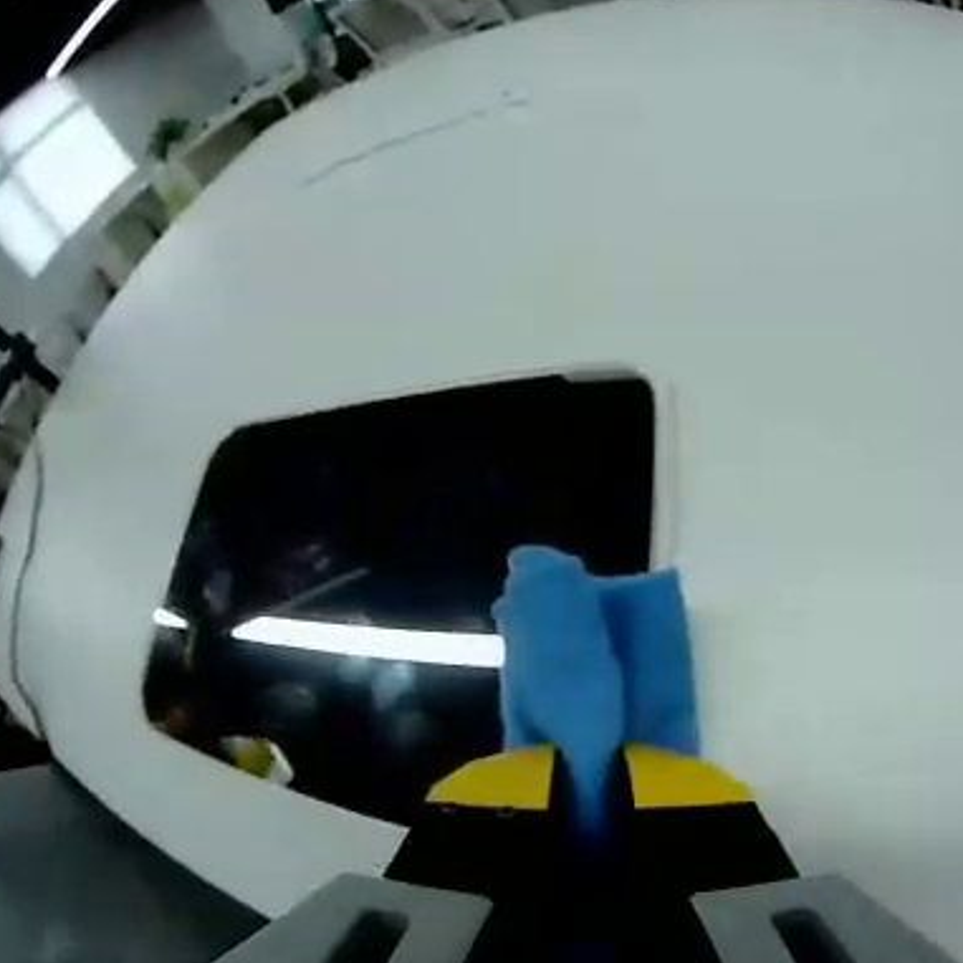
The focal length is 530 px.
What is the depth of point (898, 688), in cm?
11.6
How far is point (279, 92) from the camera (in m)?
2.393
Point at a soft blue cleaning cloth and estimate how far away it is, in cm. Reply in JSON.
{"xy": [597, 681], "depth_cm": 10.6}
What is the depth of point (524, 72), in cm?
44.8
